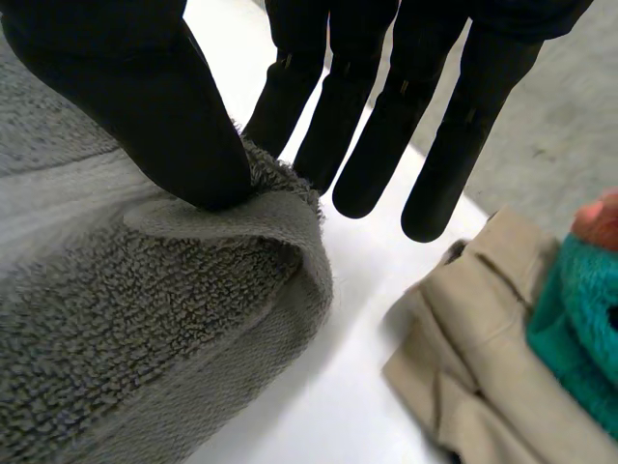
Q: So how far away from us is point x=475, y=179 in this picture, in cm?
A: 55.8 cm.
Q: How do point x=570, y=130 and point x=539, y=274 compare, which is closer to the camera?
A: Point x=539, y=274.
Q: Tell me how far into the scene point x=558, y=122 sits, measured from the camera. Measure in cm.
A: 47.9 cm.
